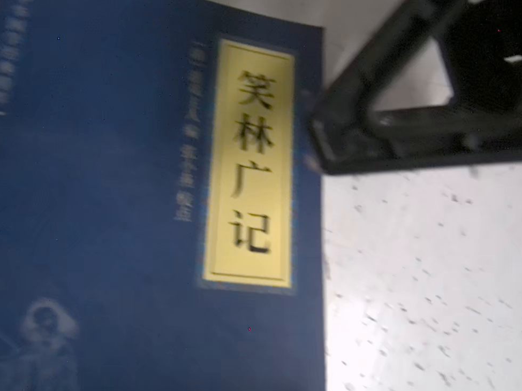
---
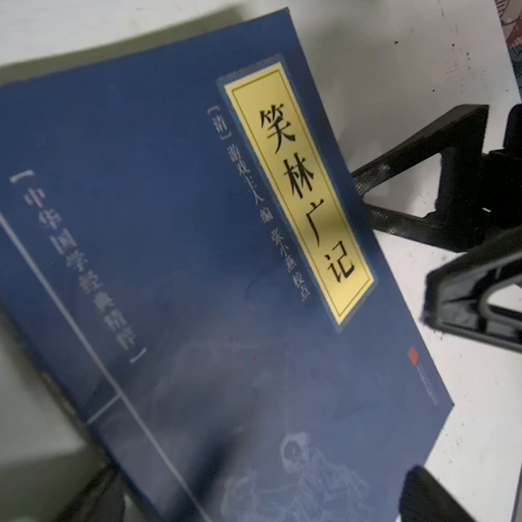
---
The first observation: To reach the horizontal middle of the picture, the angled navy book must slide right.
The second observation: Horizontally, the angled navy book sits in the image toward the left.
